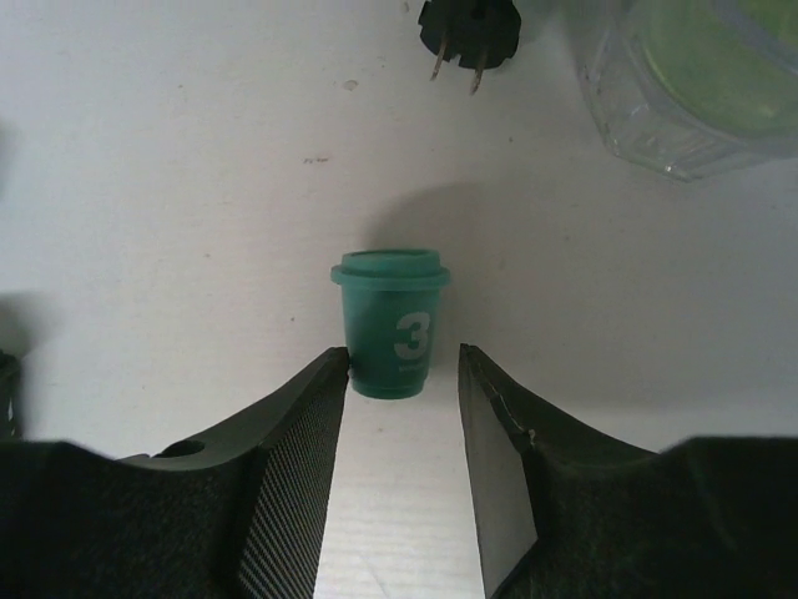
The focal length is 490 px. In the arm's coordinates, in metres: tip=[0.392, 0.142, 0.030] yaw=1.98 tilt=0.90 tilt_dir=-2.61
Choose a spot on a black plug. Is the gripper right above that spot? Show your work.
Black plug: pixel (468, 25)
Going straight down, the gripper lands at: (384, 361)
Offset right in the picture ≈ 0.027 m
Offset up in the picture ≈ 0.096 m
Picture right, in the arm's axes = (cos(yaw), sin(yaw)) = (cos(1.98), sin(1.98)) = (-0.398, 0.917)
Picture up, in the arm's axes = (-sin(yaw), cos(yaw)) = (-0.917, -0.398)
Move = offset right × picture right + offset up × picture up = 0.027 × (-0.398, 0.917) + 0.096 × (-0.917, -0.398) = (-0.099, -0.013) m
Goal = tip + move = (0.392, 0.142) + (-0.099, -0.013) = (0.293, 0.129) m
Length of the move = √((-0.099)² + (-0.013)²) = 0.100 m
Lined up (within 0.02 m)? 0.100 ≥ 0.02, so no
